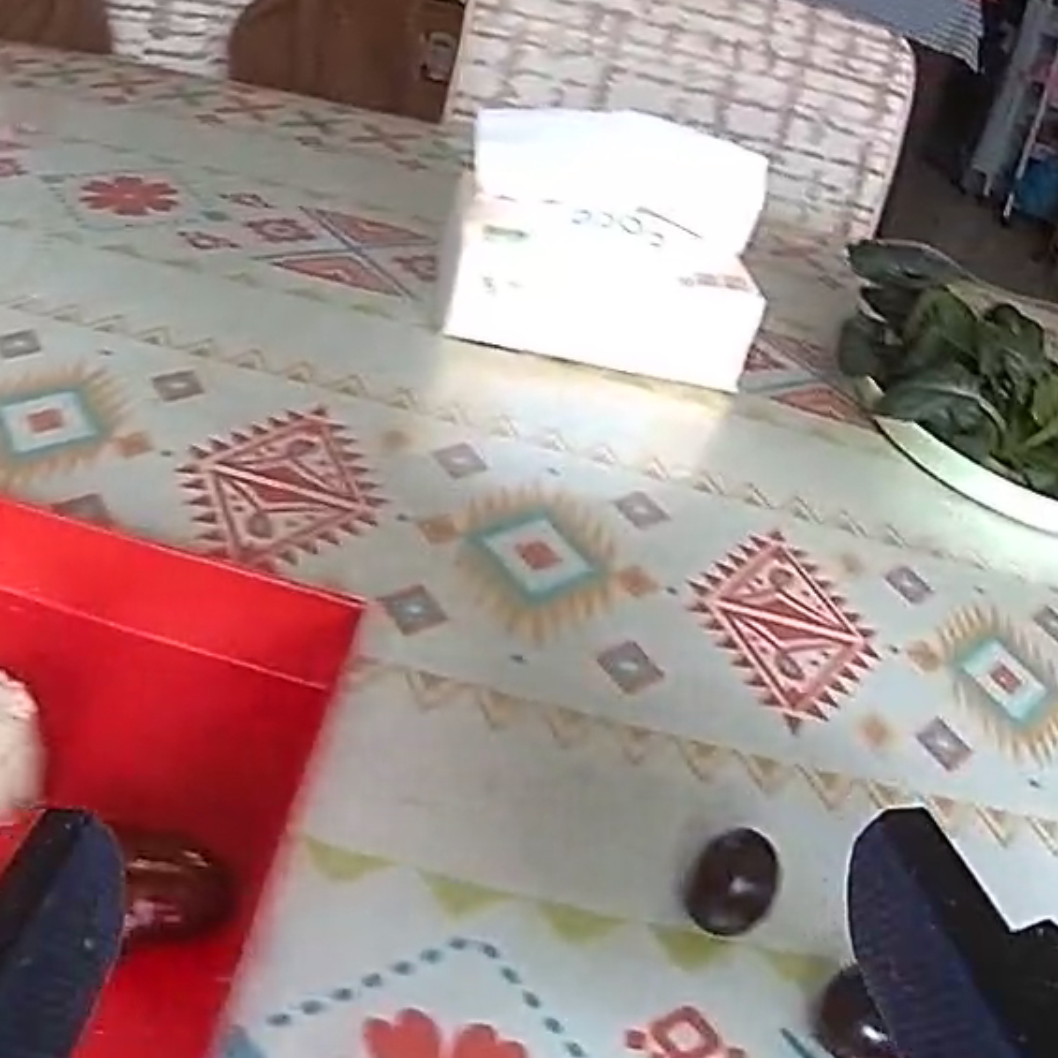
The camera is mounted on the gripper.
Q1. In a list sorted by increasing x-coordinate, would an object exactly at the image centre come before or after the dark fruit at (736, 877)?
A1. before

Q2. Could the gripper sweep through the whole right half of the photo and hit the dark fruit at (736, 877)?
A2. yes

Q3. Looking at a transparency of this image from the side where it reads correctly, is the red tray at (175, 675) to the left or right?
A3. left

